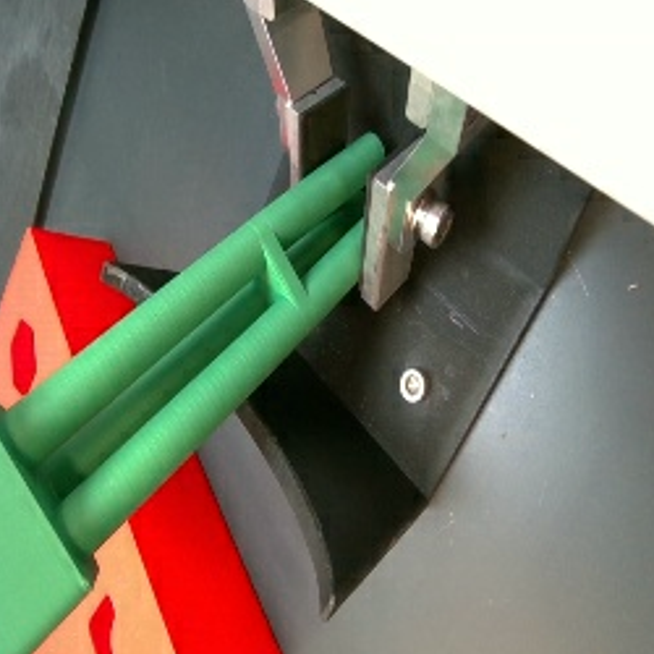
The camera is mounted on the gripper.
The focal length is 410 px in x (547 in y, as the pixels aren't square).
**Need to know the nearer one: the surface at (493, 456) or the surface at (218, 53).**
surface at (493, 456)

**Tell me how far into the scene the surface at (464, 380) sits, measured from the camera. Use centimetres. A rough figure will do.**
15

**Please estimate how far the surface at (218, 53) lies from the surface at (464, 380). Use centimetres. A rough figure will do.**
19

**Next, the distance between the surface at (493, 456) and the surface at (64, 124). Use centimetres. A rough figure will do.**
34

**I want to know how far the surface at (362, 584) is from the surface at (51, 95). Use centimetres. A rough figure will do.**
33

